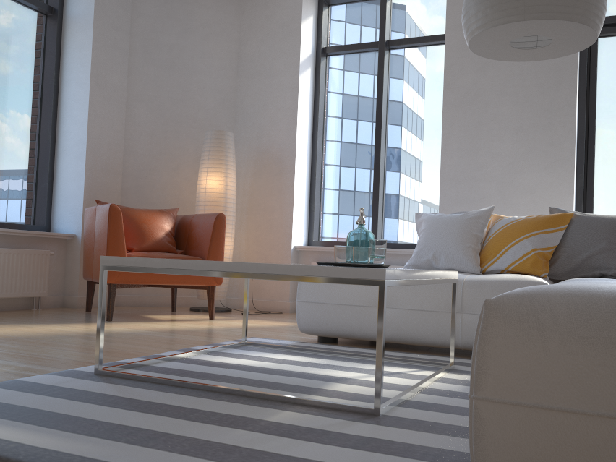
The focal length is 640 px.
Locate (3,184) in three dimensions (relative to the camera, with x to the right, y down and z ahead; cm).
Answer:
(-241, -37, 506)

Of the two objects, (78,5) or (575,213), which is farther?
(78,5)

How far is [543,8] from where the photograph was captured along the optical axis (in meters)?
2.56

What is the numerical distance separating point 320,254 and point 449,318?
2.56 m

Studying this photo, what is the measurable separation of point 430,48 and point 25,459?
519 cm

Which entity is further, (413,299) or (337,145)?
(337,145)

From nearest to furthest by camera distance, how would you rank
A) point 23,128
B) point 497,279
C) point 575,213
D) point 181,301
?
point 497,279 → point 575,213 → point 23,128 → point 181,301

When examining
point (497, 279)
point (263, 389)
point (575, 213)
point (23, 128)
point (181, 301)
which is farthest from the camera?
point (181, 301)

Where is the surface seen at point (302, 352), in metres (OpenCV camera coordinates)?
(-0.03, 0.60, 3.14)

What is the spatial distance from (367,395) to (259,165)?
3929 millimetres

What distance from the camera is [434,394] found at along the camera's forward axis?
88.2 inches

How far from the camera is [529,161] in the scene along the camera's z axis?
16.1 ft

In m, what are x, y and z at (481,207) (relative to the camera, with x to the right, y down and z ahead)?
(1.36, -0.19, 5.04)

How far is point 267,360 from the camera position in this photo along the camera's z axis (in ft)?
9.30

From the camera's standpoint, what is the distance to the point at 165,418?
5.69ft

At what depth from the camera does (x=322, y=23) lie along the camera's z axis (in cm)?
609

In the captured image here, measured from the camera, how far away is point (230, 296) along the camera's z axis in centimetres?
592

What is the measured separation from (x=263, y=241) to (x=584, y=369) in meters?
4.86

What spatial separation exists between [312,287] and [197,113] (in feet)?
9.51

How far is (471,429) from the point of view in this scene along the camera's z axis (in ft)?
3.64

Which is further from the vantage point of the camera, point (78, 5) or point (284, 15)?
point (284, 15)

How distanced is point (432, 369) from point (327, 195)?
3.46 meters

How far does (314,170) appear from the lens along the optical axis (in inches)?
237
